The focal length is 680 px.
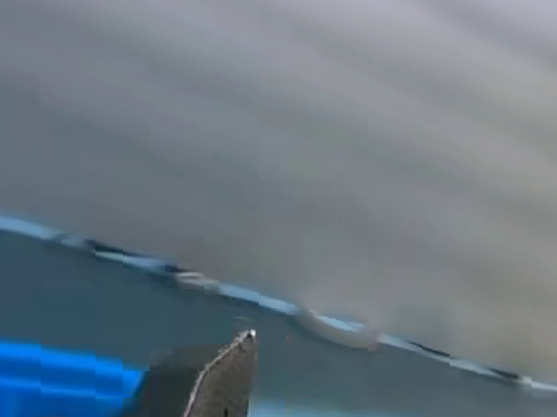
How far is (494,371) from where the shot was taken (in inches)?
29.99

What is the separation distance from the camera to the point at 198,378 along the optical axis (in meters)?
0.08

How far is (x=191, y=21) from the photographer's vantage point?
0.62 metres

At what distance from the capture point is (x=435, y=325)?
766 millimetres

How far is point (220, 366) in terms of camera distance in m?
0.09

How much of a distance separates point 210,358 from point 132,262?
0.62 m

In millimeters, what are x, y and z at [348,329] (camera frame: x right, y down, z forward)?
(76, 133, 717)

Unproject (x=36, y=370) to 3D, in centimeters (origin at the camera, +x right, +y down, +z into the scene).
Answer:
(-11.6, 7.9, 33.5)

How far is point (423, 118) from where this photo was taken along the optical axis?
2.284 ft

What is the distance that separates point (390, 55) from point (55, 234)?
14.47 inches

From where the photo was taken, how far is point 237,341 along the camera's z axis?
99mm

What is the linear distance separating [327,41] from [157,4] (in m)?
0.16

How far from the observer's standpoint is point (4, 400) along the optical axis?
32.1 cm

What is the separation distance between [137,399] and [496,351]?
0.78 m

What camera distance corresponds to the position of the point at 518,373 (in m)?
0.80

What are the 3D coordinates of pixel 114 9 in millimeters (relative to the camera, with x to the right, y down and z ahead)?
(-137, -169, 610)
